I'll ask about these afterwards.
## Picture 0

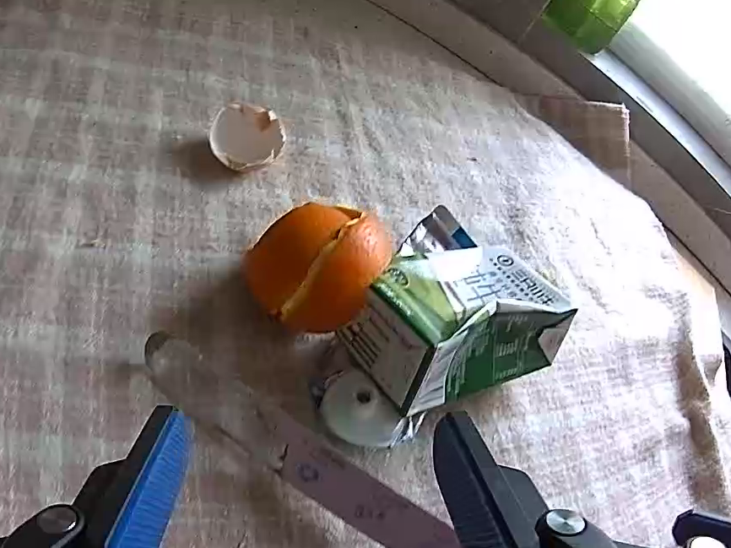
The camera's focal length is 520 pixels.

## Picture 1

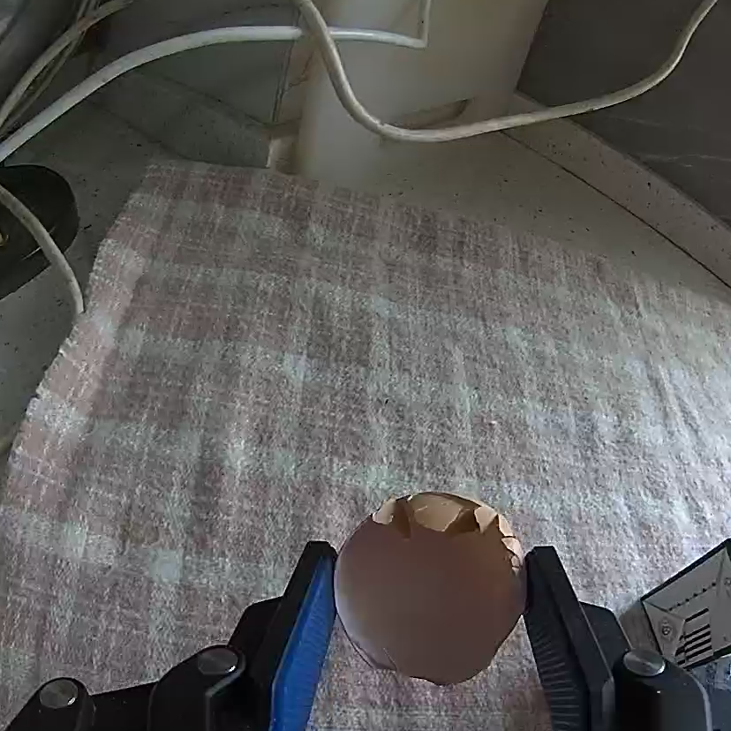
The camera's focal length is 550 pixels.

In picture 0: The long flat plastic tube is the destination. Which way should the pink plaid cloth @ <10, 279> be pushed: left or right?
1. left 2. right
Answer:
2. right
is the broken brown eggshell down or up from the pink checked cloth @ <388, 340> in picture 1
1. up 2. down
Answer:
2. down
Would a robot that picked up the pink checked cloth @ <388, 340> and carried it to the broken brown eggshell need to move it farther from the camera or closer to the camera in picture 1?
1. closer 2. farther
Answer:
1. closer
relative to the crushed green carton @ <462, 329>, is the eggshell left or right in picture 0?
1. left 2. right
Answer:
1. left
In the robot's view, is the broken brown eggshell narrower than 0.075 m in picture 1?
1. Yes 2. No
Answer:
1. Yes
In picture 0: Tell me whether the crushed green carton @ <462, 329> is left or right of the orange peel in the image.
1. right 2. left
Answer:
1. right
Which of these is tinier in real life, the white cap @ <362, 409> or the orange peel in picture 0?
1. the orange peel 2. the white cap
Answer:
2. the white cap
